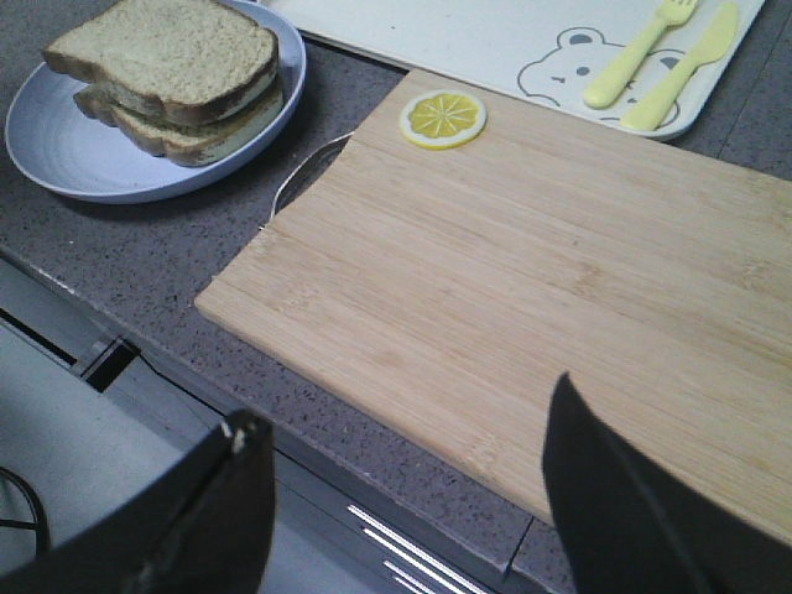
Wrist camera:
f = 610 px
Q1. what's the forward distance to the plate located at (69, 154) from the fingertips along the tool axis
Roughly is fine.
A1. Something like 363 mm.

Q2. Should you shift left or right to be lined up with the plate located at (69, 154)?
A2. That's left.

